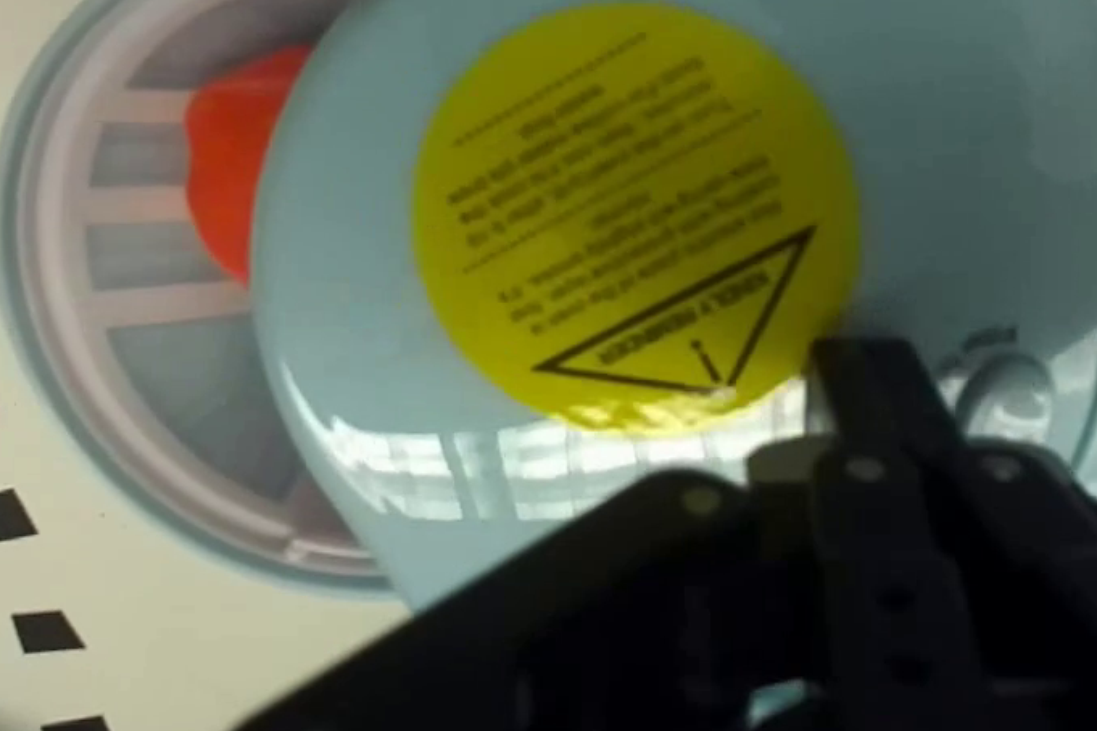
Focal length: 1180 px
The yellow round sticker seen at (637,242): how wide? In inches, please. Answer: Edge to edge, the yellow round sticker seen at (637,242) spans 2.5 in.
